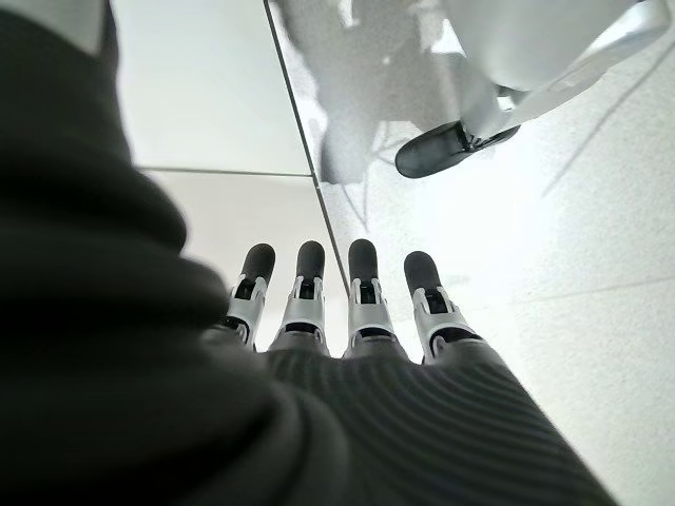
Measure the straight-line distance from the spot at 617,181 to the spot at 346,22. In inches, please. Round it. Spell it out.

eighteen inches

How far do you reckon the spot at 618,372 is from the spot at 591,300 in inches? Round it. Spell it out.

five inches

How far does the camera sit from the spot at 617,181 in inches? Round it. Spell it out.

seventeen inches

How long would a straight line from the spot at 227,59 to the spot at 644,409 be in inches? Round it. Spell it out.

thirty-one inches

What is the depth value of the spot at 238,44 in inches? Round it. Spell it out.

fifteen inches

